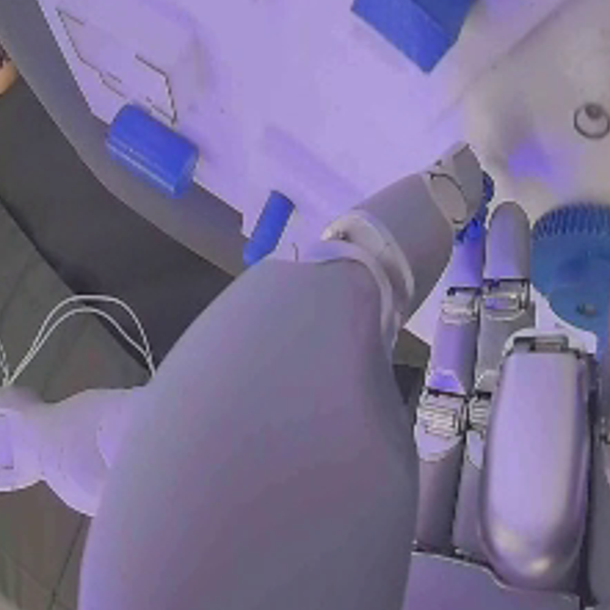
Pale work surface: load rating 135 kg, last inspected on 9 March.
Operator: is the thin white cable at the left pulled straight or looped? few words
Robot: looped
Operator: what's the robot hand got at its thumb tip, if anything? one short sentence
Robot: It has a small blue toothed piece at its thumb tip.
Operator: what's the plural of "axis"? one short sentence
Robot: The plural of "axis" is "axes".
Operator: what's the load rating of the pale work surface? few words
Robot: 135 kg
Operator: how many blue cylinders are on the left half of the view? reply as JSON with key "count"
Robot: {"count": 2}
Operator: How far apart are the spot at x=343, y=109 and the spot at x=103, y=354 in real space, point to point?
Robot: 53.5 inches
